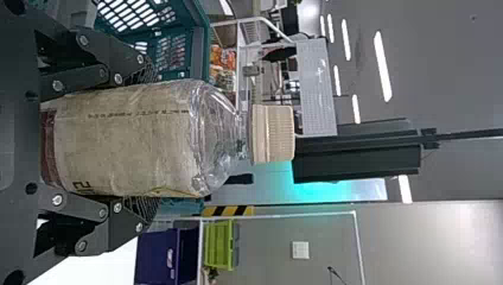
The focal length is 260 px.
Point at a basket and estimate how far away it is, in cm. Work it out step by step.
Pixel: (222, 230)
Edge pixels: (221, 222), (221, 268)
Size in the image = 268 − 222 = 46 px
Physical size ≈ 31.5 cm
Depth = focal length × physical size / size in the image = 260 × 31.5 / 46 = 178.0 cm
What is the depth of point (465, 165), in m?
2.377
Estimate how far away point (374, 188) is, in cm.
209.3
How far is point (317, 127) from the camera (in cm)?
153.1
